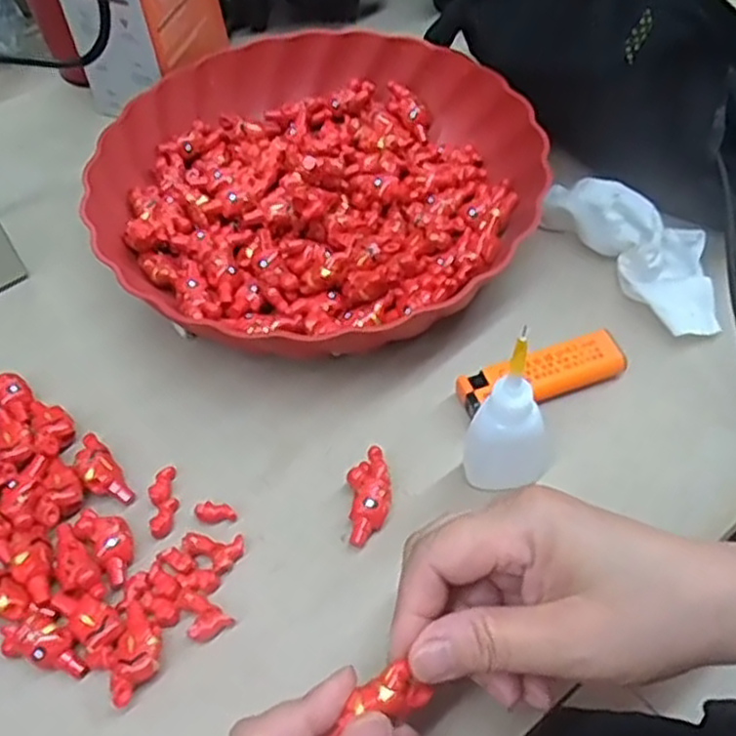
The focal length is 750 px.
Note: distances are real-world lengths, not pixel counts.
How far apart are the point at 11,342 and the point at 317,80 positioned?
25.5 cm

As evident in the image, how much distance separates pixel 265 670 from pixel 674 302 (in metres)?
0.264

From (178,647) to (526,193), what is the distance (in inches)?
11.24

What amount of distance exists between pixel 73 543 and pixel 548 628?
0.198 metres

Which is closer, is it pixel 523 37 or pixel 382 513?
pixel 382 513

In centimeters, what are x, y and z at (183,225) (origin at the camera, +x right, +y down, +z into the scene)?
(-10.3, -7.9, 41.8)

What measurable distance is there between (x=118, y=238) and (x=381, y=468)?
0.192 meters

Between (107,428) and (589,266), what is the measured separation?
272 mm

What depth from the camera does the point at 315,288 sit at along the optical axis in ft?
1.281

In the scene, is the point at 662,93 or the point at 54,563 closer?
the point at 54,563

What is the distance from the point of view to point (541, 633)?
0.238 metres

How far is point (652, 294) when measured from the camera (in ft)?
1.264

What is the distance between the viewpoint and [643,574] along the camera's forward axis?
0.232m

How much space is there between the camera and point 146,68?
470 mm

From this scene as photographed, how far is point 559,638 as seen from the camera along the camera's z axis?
0.772 feet

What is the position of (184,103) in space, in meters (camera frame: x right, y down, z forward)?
(-0.115, -0.166, 0.468)

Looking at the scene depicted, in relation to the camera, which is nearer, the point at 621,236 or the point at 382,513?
the point at 382,513

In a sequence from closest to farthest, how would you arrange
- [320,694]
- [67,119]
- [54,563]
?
[320,694] → [54,563] → [67,119]

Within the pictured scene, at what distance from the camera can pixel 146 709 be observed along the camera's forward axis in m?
0.288

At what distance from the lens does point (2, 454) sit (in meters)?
0.342

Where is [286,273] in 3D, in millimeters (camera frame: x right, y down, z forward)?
(-43, -49, 390)

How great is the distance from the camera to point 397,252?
40.1cm

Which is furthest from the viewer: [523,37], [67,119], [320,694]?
[67,119]
